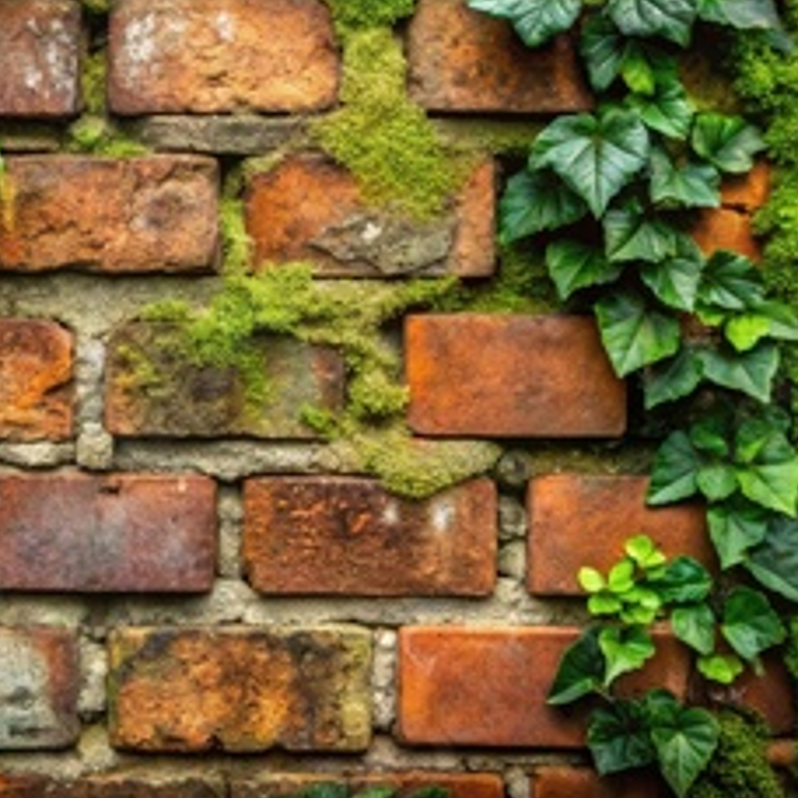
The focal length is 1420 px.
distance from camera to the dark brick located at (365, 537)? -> 110.4 cm
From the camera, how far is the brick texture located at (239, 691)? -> 110.7 cm
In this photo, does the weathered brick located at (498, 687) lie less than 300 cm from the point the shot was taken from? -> Yep
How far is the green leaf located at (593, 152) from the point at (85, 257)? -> 39.5 cm
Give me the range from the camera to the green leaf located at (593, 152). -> 106.9 cm
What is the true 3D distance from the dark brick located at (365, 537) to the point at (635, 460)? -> 22.1 cm
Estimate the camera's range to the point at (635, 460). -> 111.2 cm
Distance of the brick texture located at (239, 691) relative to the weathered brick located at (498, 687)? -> 20.2 cm
